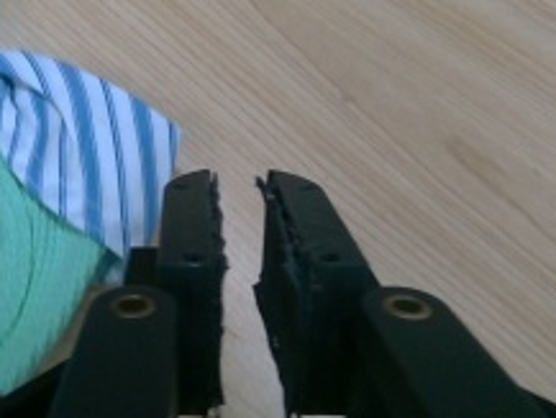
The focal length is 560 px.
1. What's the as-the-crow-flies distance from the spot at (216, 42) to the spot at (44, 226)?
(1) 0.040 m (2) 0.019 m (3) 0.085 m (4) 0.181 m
(3) 0.085 m
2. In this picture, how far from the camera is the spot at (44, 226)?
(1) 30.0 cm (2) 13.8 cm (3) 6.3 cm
(2) 13.8 cm
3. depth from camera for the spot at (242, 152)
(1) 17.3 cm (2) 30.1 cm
(1) 17.3 cm
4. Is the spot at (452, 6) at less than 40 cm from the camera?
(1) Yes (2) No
(1) Yes
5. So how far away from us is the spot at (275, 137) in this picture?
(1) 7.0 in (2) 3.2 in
(1) 7.0 in
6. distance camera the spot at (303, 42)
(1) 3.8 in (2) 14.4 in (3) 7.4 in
(3) 7.4 in
